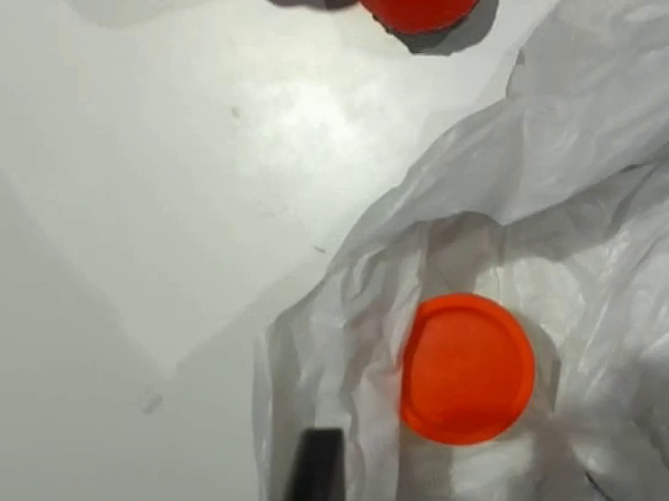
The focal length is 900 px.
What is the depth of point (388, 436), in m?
0.29
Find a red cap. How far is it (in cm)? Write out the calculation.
Position in the image: (465, 354)
Endpoints: (467, 294), (467, 443)
Size in pixels = 443 - 294 = 149 px
Real size ≈ 5.0 cm
Depth = focal length · real size / size in pixels = 900 · 5.0 / 149 = 30.2 cm
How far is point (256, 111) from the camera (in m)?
0.35
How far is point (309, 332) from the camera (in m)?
0.26
